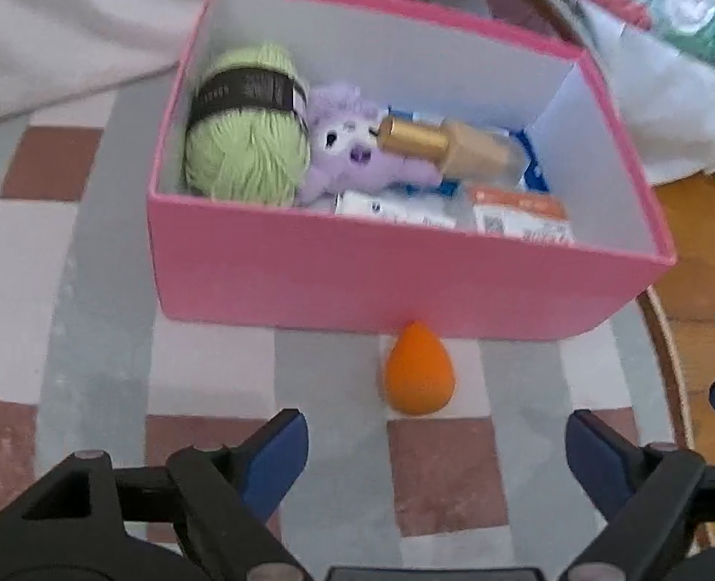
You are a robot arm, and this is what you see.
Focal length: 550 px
(1) For this image, is the camera closer to the orange teardrop sponge seen at x=416, y=372 or not, when compared with the purple plush toy seen at x=347, y=143? (yes/no)
Solution: yes
(2) How far does the camera sit from the gold-capped bottle seen at x=448, y=147 (m)?
Solution: around 0.360 metres
(3) Which is closer to the camera if you compare the point at x=232, y=557 and the pink box seen at x=397, y=278?
Solution: the point at x=232, y=557
(4) Quick one: depth of the checked rug seen at x=59, y=352 (m)?
Solution: around 0.275 metres
